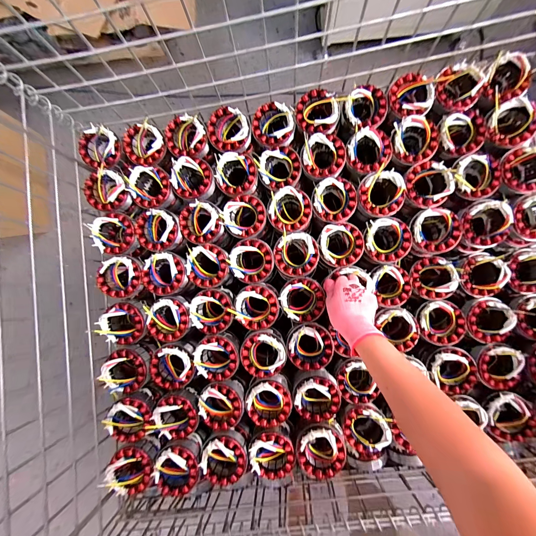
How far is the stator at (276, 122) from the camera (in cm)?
54.3
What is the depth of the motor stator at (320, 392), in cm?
49.2
